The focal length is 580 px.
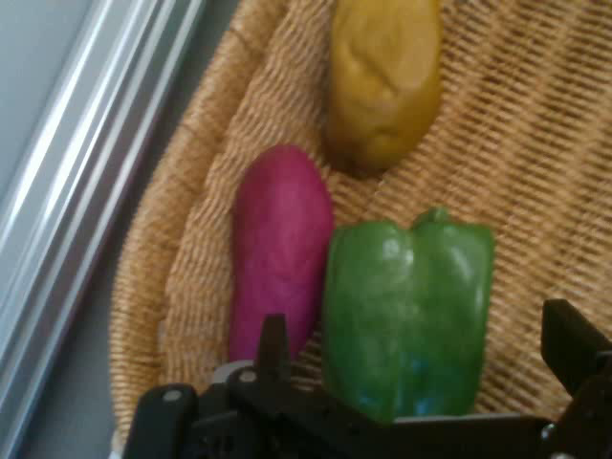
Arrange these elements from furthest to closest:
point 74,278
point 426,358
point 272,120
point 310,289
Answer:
1. point 74,278
2. point 272,120
3. point 310,289
4. point 426,358

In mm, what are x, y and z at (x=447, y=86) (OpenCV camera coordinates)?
(67, -69, 280)

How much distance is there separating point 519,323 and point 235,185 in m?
0.139

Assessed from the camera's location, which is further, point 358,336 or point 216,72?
point 216,72

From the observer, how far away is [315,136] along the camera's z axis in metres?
0.283

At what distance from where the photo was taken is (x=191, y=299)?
0.264 metres

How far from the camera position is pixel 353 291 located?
0.205 m

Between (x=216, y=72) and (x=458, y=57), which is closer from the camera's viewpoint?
(x=216, y=72)

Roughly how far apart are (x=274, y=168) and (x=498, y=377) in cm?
13.0

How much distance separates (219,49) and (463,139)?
0.118 m

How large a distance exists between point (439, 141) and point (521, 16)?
70 millimetres

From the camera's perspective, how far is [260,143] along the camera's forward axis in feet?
0.888

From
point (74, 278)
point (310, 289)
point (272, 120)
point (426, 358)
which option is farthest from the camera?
point (74, 278)

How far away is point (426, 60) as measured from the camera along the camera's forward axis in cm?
23.1

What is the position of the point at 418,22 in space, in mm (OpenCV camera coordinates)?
(45, -83, 233)

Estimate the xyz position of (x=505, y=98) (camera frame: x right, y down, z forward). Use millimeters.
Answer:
(92, -60, 270)

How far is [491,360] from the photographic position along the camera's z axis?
0.249m

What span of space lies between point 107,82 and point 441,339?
257mm

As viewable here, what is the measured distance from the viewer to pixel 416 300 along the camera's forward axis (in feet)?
0.659

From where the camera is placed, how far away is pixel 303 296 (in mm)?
234

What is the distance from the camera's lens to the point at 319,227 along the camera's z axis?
241 millimetres

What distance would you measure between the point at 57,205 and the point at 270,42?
0.170m

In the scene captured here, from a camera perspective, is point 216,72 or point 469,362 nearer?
point 469,362
